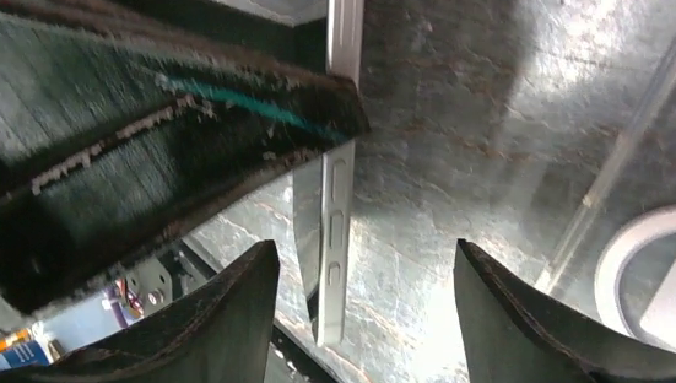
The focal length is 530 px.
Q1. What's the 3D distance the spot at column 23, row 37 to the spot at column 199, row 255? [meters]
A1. They're about 0.247 m apart.

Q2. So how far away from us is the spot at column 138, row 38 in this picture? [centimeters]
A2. Roughly 10.0 cm from the viewpoint.

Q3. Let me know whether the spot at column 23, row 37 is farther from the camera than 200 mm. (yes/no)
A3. no

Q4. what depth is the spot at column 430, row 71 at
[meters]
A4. 0.159 m, roughly.

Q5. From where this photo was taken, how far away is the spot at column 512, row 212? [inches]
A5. Estimated at 6.2 in.

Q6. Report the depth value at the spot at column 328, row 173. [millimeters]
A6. About 129 mm from the camera.

